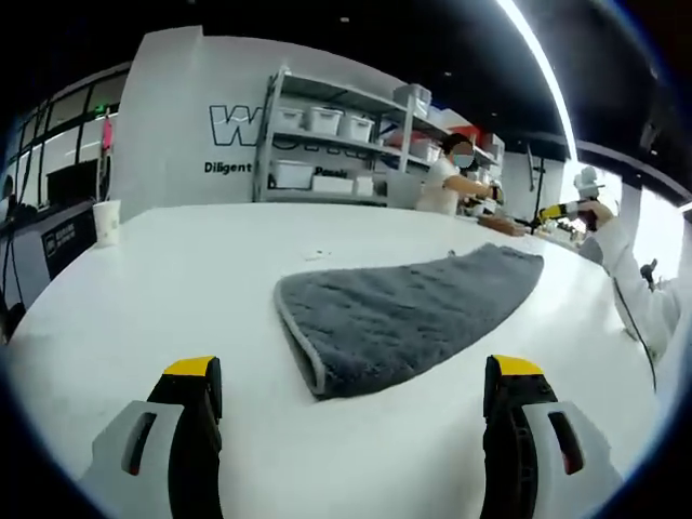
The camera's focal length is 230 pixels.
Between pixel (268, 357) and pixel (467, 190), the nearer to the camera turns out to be pixel (268, 357).
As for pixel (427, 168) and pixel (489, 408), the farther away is pixel (427, 168).
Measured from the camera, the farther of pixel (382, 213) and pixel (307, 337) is pixel (382, 213).
